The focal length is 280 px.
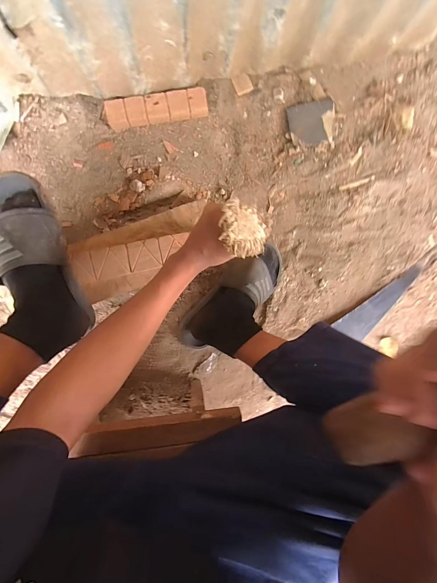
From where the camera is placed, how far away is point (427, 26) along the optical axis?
0.521 metres

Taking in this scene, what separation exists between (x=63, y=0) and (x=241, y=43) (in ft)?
0.884

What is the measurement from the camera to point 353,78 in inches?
22.84

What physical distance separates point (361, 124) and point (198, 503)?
0.743 meters

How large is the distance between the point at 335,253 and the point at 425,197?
0.763ft

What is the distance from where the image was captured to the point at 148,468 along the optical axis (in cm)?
36.5

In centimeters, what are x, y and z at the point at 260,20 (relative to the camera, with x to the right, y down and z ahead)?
(6.6, -42.8, 44.6)

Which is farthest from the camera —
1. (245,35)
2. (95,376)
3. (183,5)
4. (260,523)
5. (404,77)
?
(404,77)

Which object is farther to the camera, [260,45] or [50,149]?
[50,149]

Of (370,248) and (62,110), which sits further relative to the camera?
(370,248)

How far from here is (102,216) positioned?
555mm

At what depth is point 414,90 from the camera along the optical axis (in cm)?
58.8

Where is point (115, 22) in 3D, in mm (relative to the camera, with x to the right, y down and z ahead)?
(-139, -363, 379)

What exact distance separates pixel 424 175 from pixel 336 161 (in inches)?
7.97

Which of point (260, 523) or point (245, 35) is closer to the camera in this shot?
point (260, 523)

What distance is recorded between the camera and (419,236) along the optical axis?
0.627 metres

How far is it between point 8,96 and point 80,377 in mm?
556

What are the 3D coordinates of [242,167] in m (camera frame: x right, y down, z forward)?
(0.048, -0.251, 0.572)

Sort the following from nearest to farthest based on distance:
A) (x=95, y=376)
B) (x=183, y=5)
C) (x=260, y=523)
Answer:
(x=95, y=376) < (x=260, y=523) < (x=183, y=5)

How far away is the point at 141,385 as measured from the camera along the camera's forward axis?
1.911ft

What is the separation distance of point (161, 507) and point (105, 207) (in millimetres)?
501

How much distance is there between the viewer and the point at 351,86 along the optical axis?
581 millimetres

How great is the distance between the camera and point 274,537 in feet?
1.098
